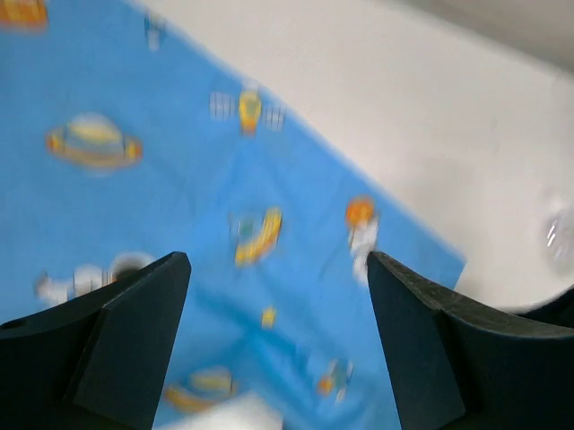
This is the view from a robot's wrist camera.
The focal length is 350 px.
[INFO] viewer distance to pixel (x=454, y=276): 37.5 centimeters
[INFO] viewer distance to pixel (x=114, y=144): 24.9 centimeters
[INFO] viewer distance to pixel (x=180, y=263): 14.0 centimeters
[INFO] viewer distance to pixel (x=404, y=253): 35.0 centimeters
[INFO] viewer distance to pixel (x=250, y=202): 28.6 centimeters
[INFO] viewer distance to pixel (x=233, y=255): 27.7 centimeters
